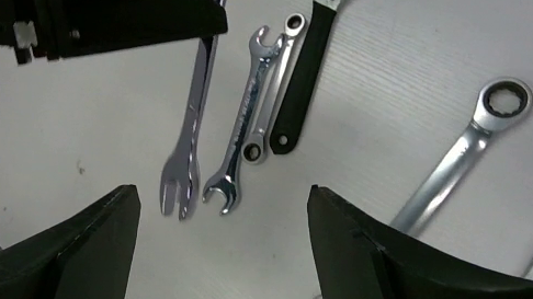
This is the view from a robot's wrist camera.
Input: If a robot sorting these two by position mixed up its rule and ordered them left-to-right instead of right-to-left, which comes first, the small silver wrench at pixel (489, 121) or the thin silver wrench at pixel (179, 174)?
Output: the thin silver wrench
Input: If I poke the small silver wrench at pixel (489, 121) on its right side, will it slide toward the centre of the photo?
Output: yes
